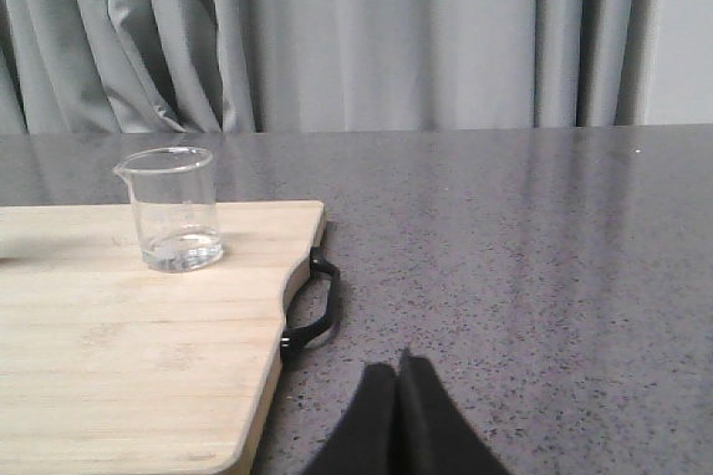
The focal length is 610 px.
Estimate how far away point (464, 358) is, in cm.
29.7
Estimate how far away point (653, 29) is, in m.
0.711
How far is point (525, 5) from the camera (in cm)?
70.2
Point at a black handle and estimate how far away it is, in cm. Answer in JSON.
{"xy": [294, 338], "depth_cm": 29.1}
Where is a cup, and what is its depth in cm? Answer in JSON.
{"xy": [169, 178], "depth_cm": 33.4}
